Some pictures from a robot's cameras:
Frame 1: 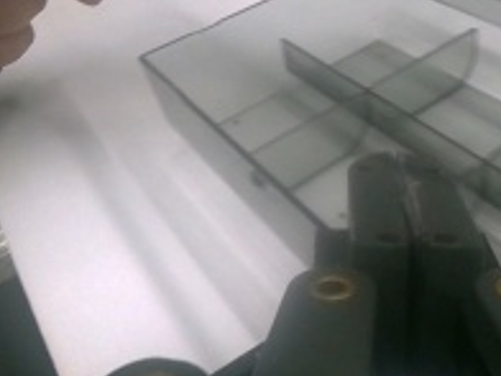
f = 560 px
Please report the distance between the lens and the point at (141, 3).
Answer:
It's roughly 373 millimetres from the lens.
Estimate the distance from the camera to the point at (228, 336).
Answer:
The depth is 173 millimetres.
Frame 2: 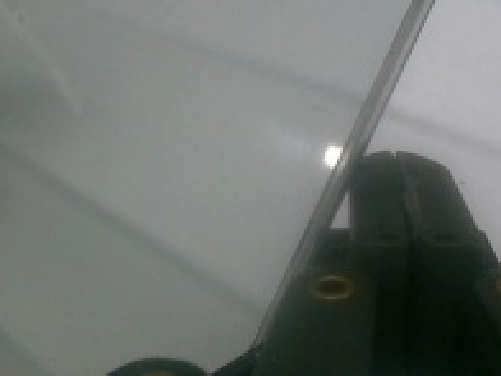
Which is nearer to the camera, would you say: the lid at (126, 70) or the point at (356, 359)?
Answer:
the point at (356, 359)
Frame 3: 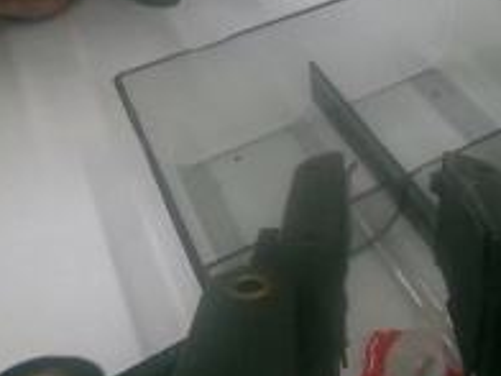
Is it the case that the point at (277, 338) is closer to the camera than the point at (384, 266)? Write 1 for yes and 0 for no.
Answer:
1
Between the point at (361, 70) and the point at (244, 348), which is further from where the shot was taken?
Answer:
It's the point at (361, 70).
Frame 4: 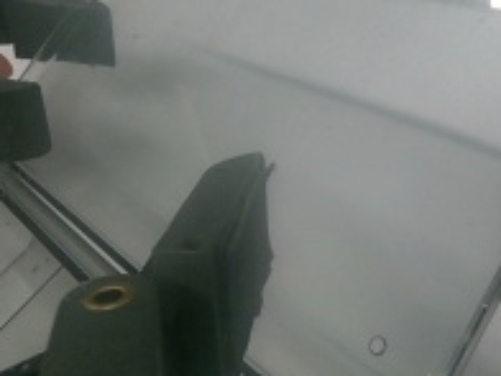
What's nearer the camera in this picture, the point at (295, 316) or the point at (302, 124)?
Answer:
Should be the point at (295, 316).
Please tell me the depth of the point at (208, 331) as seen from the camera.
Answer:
Its depth is about 72 millimetres.
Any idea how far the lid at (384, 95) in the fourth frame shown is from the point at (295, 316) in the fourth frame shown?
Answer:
My estimate is 83 millimetres.
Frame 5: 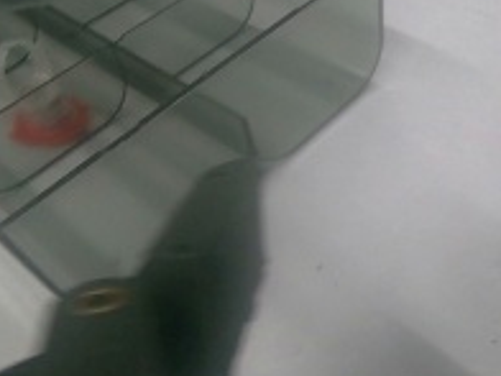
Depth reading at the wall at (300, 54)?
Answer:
I'd say 149 millimetres.
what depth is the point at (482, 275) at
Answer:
That's 131 millimetres.
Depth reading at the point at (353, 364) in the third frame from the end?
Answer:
Maybe 142 millimetres.
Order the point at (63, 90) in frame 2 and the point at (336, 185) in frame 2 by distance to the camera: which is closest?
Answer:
The point at (336, 185) in frame 2 is nearer.
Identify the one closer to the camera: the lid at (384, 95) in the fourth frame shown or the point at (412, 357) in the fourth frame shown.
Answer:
The point at (412, 357) in the fourth frame shown is closest.
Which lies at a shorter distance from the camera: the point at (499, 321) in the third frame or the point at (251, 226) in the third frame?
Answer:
The point at (499, 321) in the third frame is closer.
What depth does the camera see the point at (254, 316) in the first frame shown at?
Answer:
176 millimetres from the camera.
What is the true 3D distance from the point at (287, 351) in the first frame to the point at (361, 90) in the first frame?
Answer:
Approximately 157 millimetres.
